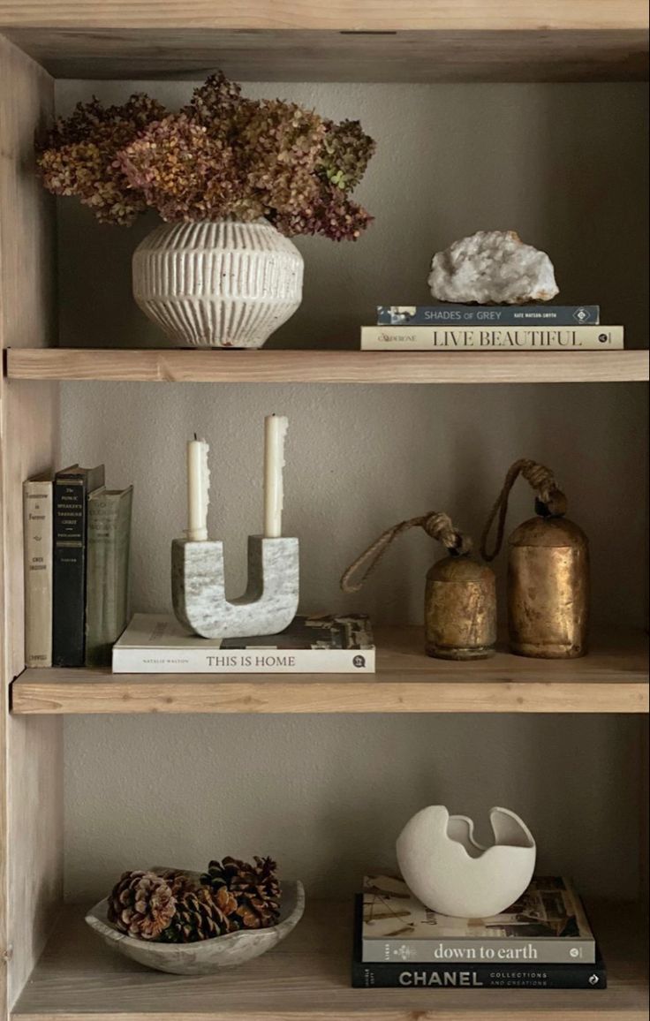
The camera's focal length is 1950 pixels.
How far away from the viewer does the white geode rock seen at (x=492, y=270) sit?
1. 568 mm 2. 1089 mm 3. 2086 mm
3
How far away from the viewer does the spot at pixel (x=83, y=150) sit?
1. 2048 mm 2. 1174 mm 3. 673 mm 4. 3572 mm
1
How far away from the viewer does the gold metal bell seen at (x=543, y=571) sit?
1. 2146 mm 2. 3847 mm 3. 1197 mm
1
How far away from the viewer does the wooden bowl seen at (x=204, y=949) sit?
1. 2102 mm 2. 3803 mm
1
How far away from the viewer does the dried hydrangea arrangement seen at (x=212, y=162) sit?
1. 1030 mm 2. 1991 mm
2
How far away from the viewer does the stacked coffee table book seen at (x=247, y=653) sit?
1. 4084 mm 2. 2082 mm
2
